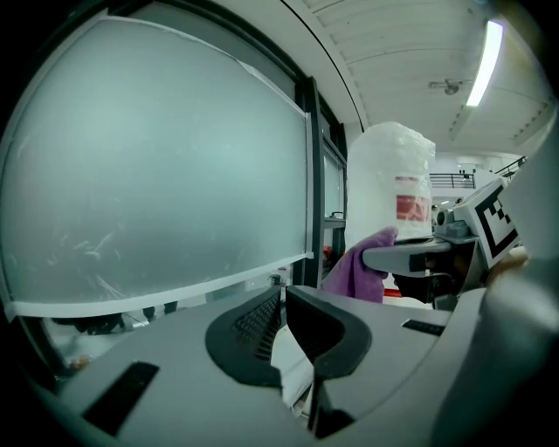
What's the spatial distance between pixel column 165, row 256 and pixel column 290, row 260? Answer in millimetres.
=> Straight line: 692 mm.
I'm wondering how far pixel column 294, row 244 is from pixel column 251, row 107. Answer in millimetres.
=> Best guess: 867 mm.
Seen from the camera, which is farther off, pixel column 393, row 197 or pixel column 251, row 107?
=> Looks like pixel column 251, row 107.
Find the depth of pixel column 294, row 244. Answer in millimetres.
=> Somewhere near 891 mm.
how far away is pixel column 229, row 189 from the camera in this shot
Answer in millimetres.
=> The depth is 523 mm.
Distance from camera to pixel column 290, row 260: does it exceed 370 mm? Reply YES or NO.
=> YES.
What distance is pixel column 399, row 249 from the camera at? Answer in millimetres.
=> Looks like 110 mm.
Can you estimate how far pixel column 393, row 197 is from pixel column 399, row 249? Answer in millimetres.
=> Around 186 mm, point to point.
